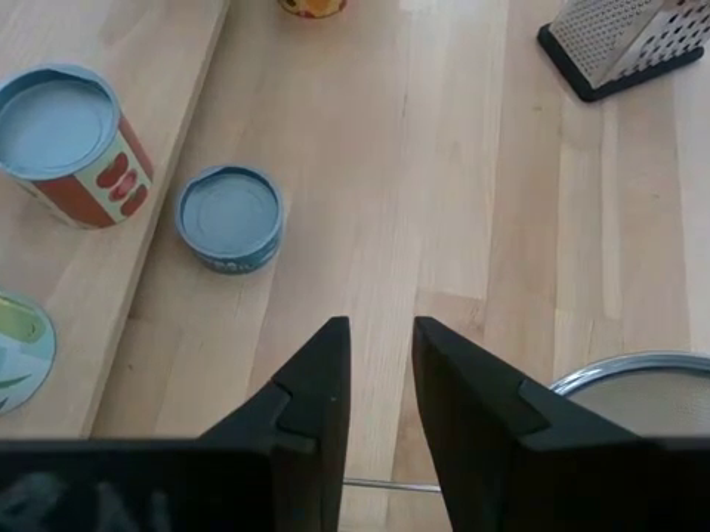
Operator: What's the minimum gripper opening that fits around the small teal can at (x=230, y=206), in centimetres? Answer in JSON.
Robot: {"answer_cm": 6.5}
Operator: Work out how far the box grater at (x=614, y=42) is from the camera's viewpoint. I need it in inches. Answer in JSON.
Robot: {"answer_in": 13.2}
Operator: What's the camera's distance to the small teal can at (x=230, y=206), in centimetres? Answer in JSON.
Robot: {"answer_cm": 29.8}
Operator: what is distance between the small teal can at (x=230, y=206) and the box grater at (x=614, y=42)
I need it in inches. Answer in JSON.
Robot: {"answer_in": 11.6}
